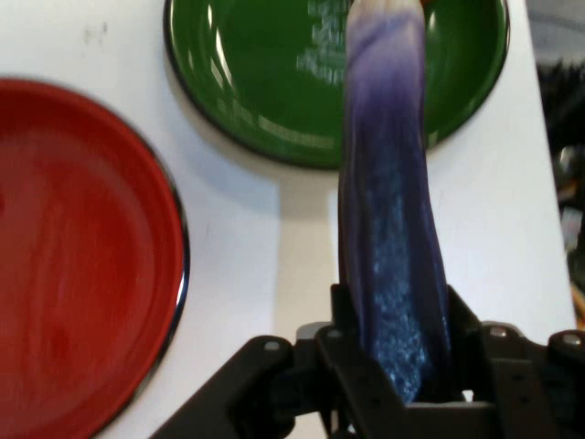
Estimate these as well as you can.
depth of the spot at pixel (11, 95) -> 35.0 cm.
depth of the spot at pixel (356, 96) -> 17.3 cm.
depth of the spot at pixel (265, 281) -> 34.9 cm.
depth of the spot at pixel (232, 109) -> 36.6 cm.
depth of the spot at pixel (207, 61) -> 37.4 cm.
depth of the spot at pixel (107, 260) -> 34.7 cm.
